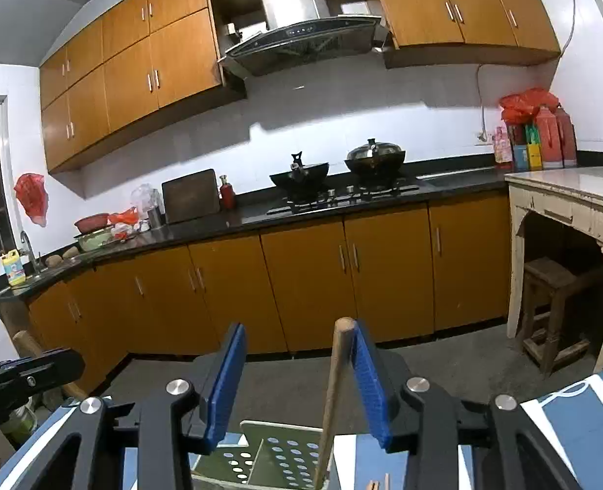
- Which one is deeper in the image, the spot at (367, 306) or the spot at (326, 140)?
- The spot at (326, 140)
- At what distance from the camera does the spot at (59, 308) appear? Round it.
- 1.2 metres
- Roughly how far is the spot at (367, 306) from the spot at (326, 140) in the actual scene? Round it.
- 1.0 metres
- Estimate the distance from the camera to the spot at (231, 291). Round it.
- 1.5 metres
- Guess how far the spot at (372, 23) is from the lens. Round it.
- 1.1 metres
